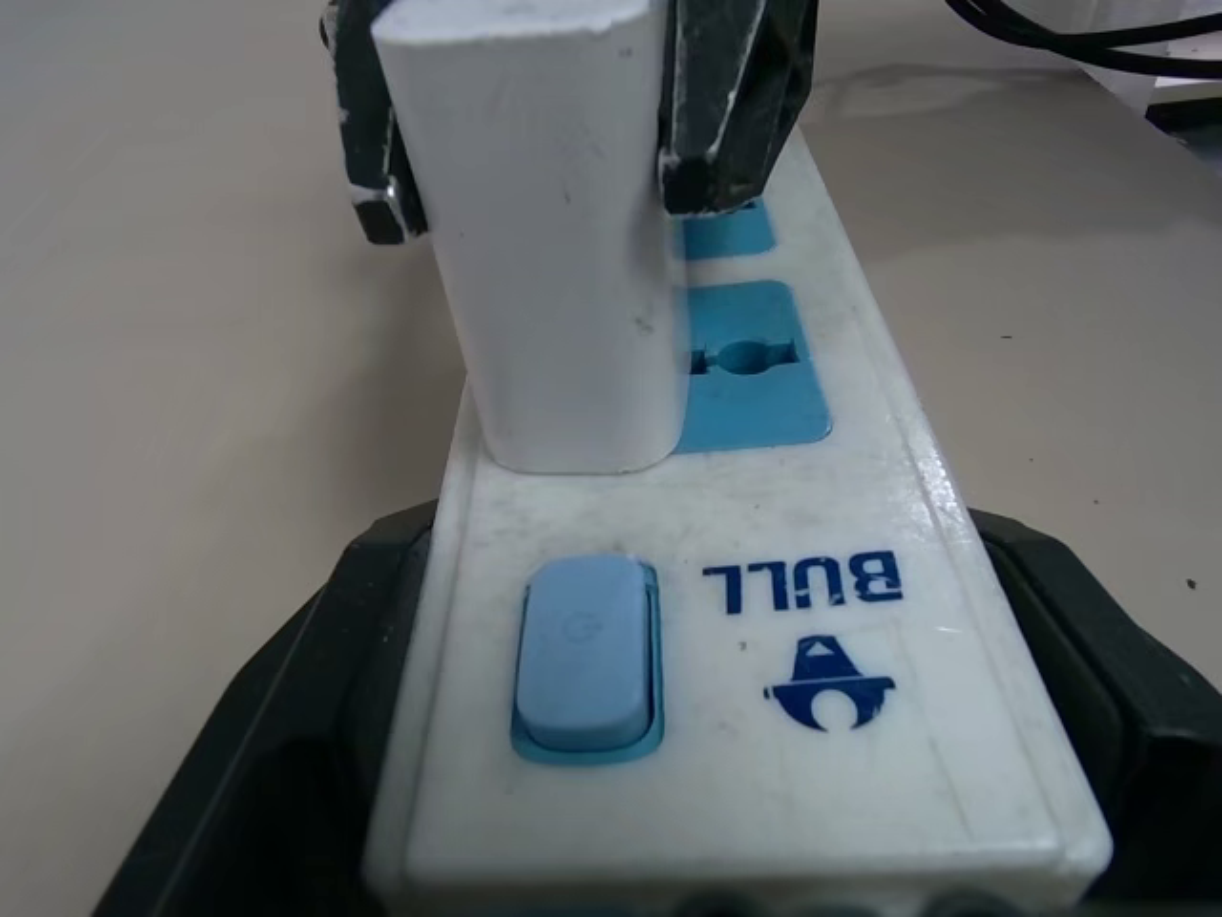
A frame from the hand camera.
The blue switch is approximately 0.012 meters in width.
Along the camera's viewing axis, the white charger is 0.065 meters out.
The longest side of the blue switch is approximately 0.019 meters.
